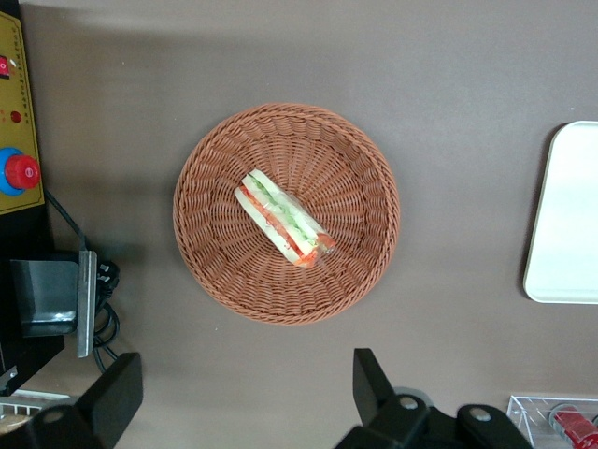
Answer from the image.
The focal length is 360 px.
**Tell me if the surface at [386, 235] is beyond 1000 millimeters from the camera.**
no

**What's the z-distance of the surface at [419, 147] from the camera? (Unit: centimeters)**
approximately 50.6 centimeters

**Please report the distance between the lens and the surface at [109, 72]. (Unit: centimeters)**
approximately 48.3 centimeters

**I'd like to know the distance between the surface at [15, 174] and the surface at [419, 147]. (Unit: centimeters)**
approximately 51.6 centimeters

